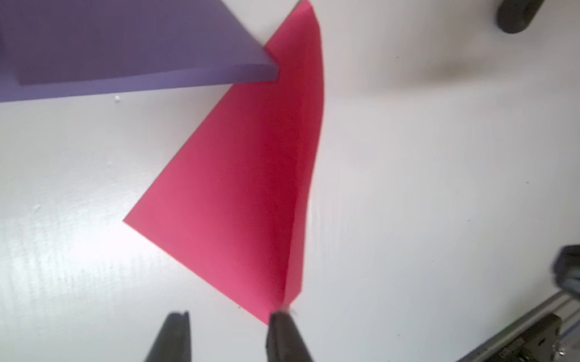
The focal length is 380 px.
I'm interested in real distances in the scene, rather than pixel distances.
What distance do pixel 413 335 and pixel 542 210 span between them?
19.7 cm

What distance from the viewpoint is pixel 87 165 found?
162 millimetres

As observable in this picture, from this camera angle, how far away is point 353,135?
25.2 cm

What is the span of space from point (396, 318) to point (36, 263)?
0.907 ft

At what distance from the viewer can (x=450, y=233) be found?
0.354 m

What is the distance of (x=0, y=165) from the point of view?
0.464 ft

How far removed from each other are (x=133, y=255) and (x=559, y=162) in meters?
0.429

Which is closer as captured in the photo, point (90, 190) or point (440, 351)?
point (90, 190)

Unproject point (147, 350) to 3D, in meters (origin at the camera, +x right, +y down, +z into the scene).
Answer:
(-0.081, 0.087, 0.217)

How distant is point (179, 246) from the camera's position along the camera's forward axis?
0.664ft

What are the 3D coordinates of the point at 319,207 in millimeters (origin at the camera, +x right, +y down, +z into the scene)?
(17, 14, 255)

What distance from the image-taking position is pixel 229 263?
0.225m

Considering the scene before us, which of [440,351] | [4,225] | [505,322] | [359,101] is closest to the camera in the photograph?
[4,225]

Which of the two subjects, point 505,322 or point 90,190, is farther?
point 505,322

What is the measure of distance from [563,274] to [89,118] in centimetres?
24.0

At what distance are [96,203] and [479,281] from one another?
0.365 metres

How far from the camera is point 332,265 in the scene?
0.917ft

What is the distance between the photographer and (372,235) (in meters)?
0.295

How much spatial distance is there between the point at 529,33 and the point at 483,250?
185mm

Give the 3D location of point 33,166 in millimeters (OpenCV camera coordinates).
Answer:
(-110, -5, 149)

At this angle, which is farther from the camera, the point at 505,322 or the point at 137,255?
the point at 505,322

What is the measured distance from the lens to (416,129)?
0.287 metres

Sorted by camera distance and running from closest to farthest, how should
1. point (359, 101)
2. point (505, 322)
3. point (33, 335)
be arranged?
point (33, 335), point (359, 101), point (505, 322)
